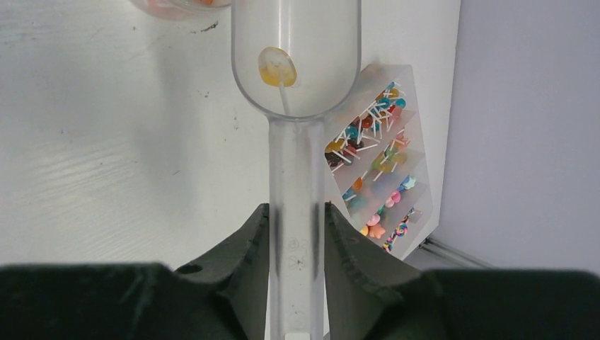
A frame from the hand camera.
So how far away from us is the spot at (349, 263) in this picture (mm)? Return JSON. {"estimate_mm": 78}
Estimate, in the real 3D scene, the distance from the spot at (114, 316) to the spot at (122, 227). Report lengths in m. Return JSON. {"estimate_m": 0.263}
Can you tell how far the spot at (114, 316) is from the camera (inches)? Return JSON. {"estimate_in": 1.2}
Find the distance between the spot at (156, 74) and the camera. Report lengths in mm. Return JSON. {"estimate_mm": 240}
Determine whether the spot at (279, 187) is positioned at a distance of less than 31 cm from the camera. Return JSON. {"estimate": true}
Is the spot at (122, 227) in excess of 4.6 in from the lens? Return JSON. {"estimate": true}
